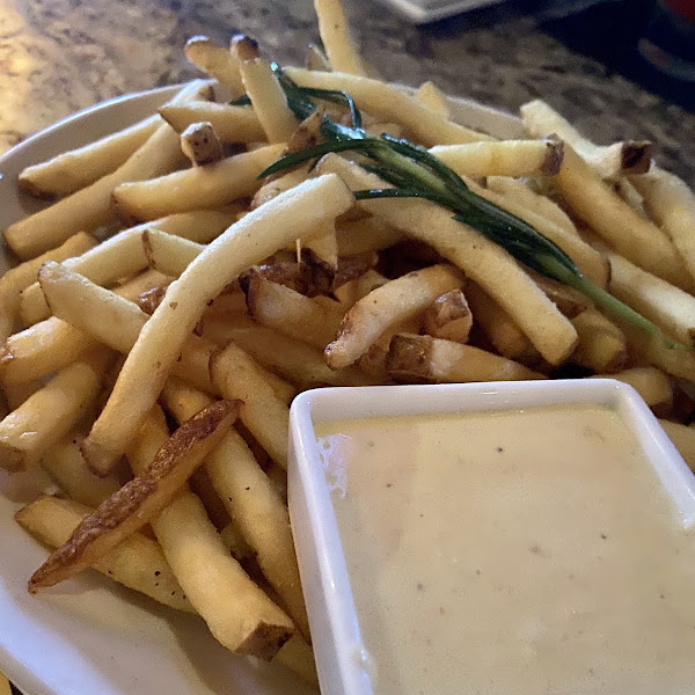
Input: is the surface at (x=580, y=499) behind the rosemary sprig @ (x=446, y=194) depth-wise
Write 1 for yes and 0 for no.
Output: 0
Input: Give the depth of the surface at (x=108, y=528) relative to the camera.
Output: 22.2 centimeters
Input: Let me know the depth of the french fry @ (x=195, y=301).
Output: 23.6 centimeters
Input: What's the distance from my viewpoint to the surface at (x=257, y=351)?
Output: 25.2 centimeters
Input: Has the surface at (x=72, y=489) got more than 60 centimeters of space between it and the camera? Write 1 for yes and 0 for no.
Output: 0
